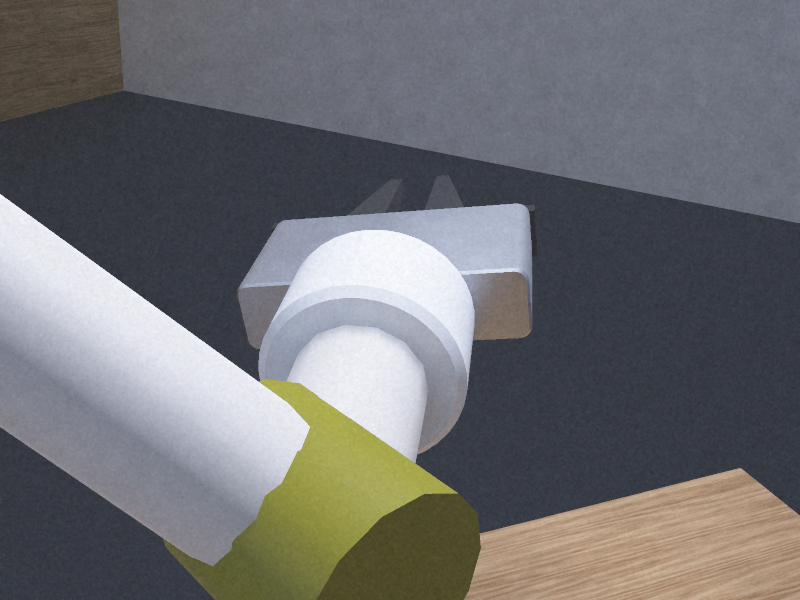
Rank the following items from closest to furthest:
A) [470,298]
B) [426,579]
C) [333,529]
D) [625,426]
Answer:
[333,529], [426,579], [470,298], [625,426]

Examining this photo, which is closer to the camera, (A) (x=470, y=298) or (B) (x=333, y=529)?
(B) (x=333, y=529)

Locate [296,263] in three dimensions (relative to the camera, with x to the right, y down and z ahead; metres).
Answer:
(-0.041, -0.014, 0.354)

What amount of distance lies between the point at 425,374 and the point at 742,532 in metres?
0.372

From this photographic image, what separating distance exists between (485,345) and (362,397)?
195.0 centimetres

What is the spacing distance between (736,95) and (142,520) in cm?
320.0

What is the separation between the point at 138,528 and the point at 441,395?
4.449 ft

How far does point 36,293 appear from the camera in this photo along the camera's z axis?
20.5cm

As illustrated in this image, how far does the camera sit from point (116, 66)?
13.701 ft

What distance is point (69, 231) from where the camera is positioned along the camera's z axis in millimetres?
2670

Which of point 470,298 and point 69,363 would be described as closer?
point 69,363

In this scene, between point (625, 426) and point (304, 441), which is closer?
point (304, 441)

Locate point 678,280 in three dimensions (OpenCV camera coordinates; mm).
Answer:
(809, -57, 2623)

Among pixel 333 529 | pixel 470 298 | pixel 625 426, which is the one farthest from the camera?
pixel 625 426

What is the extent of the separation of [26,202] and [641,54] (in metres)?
2.128

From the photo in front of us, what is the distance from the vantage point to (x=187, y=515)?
8.30 inches

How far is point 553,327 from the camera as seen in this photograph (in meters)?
2.299

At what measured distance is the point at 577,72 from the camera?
3293mm

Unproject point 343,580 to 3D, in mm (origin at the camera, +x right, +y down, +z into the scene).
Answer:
(-12, 61, 198)

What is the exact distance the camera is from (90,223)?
8.978 feet

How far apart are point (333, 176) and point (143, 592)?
82.97 inches

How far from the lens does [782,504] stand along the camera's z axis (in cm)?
60.2

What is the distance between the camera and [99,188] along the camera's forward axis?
302.1 cm
